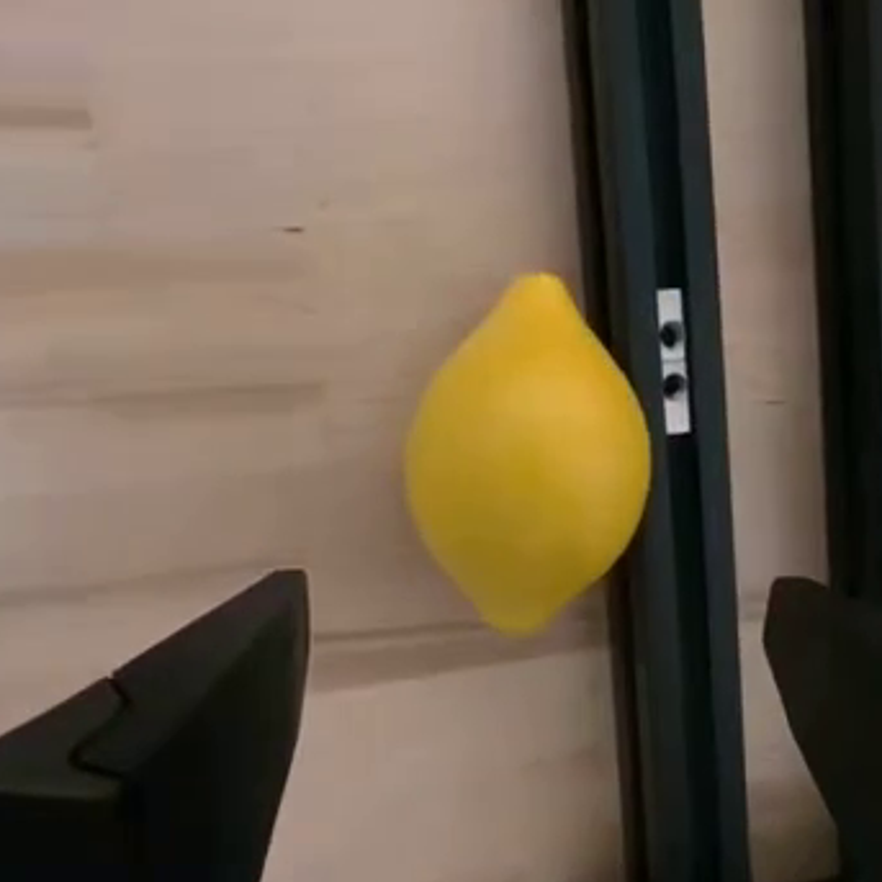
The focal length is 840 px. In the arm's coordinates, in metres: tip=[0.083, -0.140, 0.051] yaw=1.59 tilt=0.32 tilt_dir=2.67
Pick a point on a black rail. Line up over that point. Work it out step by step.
Black rail: pixel (646, 384)
Where the gripper would land: (479, 560)
Offset right in the image ≈ 0.036 m
Offset up in the image ≈ 0.031 m
Image right, in the arm's axes = (cos(yaw), sin(yaw)) = (cos(1.59), sin(1.59)) = (-0.019, 1.000)
Image up, in the arm's axes = (-sin(yaw), cos(yaw)) = (-1.000, -0.019)
Move = offset right × image right + offset up × image up = 0.036 × (-0.019, 1.000) + 0.031 × (-1.000, -0.019) = (-0.032, 0.035) m
New position = tip + move = (0.083, -0.140) + (-0.032, 0.035) = (0.051, -0.105) m
Distance to move = √((-0.032)² + 0.035²) = 0.047 m
Lined up to begin with (within 0.02 m)? 0.047 ≥ 0.02, so no
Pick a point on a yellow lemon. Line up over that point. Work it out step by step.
Yellow lemon: pixel (528, 456)
Where the gripper would land: (479, 560)
Offset right in the image ≈ 0.007 m
Offset up in the image ≈ 0.018 m
Image right, in the arm's axes = (cos(yaw), sin(yaw)) = (cos(1.59), sin(1.59)) = (-0.019, 1.000)
Image up, in the arm's axes = (-sin(yaw), cos(yaw)) = (-1.000, -0.019)
Move = offset right × image right + offset up × image up = 0.007 × (-0.019, 1.000) + 0.018 × (-1.000, -0.019) = (-0.018, 0.007) m
New position = tip + move = (0.083, -0.140) + (-0.018, 0.007) = (0.065, -0.133) m
Distance to move = √((-0.018)² + 0.007²) = 0.019 m
Lined up to begin with (within 0.02 m)? 0.019 < 0.02, so yes
